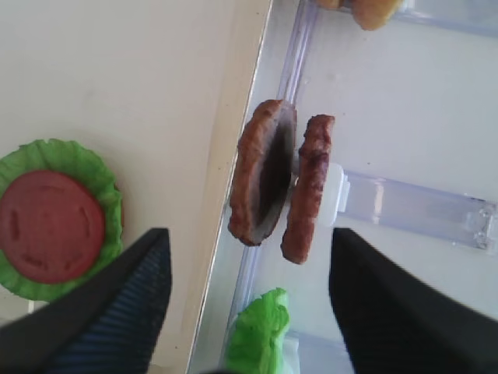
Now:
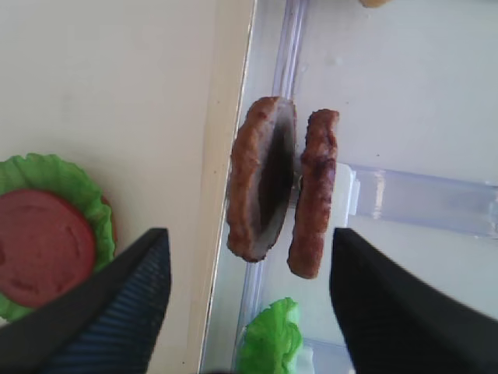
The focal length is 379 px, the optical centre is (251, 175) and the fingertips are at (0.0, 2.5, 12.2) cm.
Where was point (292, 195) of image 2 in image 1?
[288, 196]
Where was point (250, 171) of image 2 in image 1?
[254, 159]
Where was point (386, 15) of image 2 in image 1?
[384, 38]
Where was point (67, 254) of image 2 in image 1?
[78, 233]
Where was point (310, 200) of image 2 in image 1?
[304, 188]
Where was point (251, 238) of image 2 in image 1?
[250, 221]
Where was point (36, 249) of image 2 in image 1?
[49, 227]
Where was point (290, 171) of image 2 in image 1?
[288, 171]
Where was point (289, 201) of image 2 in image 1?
[284, 200]
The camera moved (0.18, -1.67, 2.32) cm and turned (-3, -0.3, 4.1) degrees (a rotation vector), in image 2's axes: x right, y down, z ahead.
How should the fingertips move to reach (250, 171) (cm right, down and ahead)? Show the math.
In image 1: (254, 159)
Lens distortion: small
Without the rotation = (254, 159) rotated by (3, 0.3, -4.1) degrees = (254, 139)
Parallax in y = 139 - 171 = -32 px
Pixels from centre = 139 - 175 = -36 px
Depth = (focal length * move down - pixels from centre * move ahead) / parallax = (379 * (-1.67) - (-36) * 2.32) / (-32) = (-632.93 - (-83.52)) / (-32) = -549.41 / (-32) = 17.2 cm
Right of the camera = (x - centre x) * depth / focal length = (250 - 251) * 17.2 / 379 = 0.0 cm
Down from the camera = (y - centre y) * depth / focal length = (171 - 175) * 17.2 / 379 = -0.2 cm
From the fingertips = (right, down, depth) - fingertips = (0.0, -0.2, 17.2) - (0.0, 2.5, 12.2) = (0.0, -2.7, 5.0) cm
If I closed now, would that point be between the fingertips? no
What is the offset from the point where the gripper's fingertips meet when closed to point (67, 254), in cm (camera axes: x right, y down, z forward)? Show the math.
In image 1: (78, 233)
Lens distortion: small
Without the rotation = (78, 233) rotated by (3, 0.3, -4.1) degrees = (85, 225)
Parallax in y = 225 - 254 = -29 px
Pixels from centre = 225 - 175 = 50 px
Depth = (focal length * move down - pixels from centre * move ahead) / parallax = (379 * (-1.67) - 50 * 2.32) / (-29) = (-632.93 - 116) / (-29) = -748.93 / (-29) = 25.8 cm
Right of the camera = (x - centre x) * depth / focal length = (67 - 251) * 25.8 / 379 = -12.5 cm
Down from the camera = (y - centre y) * depth / focal length = (254 - 175) * 25.8 / 379 = 5.4 cm
From the fingertips = (right, down, depth) - fingertips = (-12.5, 5.4, 25.8) - (0.0, 2.5, 12.2) = (-12.5, 2.9, 13.6) cm
If I closed now, would that point be between the fingertips? no
